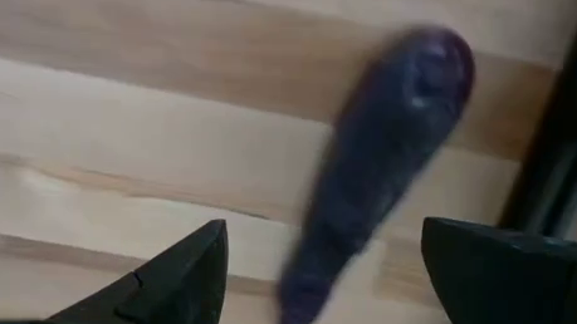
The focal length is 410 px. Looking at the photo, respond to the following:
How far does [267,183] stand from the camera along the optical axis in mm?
195

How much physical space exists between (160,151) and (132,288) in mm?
130

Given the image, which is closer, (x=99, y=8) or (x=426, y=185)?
(x=99, y=8)

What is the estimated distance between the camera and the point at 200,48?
0.572 feet

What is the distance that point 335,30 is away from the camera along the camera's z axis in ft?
0.56

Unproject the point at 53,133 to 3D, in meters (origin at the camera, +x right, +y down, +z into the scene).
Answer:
(-0.109, -0.013, 0.188)

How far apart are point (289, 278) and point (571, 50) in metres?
0.17

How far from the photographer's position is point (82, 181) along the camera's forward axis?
0.20 metres

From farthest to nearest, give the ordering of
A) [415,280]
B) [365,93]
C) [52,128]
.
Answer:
[415,280], [52,128], [365,93]

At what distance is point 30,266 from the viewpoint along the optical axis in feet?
0.70

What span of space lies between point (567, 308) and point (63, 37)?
193mm

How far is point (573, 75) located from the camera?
0.567 feet

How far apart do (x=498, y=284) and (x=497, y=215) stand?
141mm

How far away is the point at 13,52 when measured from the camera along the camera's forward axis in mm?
176

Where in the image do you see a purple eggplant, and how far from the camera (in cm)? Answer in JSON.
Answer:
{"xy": [384, 165], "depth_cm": 16.8}

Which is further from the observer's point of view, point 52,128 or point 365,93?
point 52,128

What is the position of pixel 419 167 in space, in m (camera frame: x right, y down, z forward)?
(0.054, 0.002, 0.169)

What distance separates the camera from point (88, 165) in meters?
0.19
